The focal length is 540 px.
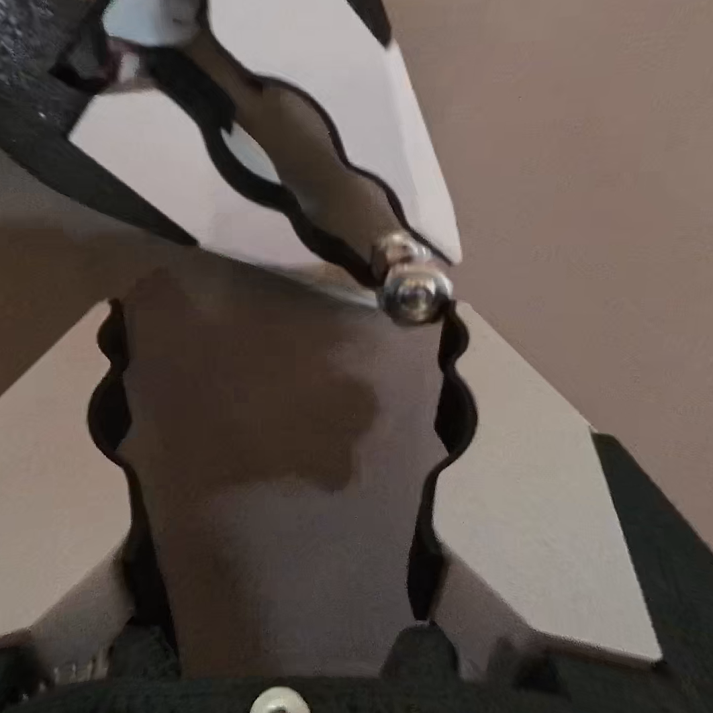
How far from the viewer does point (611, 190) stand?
0.200 metres

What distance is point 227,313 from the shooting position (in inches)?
6.72

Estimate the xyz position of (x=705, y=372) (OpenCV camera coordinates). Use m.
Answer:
(0.106, 0.005, 0.186)

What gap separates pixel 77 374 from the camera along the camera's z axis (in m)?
0.097

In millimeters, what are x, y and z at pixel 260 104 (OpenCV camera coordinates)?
(-37, -93, 193)

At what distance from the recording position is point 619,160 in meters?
0.204

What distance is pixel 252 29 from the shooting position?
0.372ft

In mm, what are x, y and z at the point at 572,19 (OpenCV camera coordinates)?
(80, -130, 218)

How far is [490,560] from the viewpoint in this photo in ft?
0.238

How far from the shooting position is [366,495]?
6.37 inches

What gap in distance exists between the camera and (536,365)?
0.589ft

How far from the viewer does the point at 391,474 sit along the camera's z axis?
0.539ft
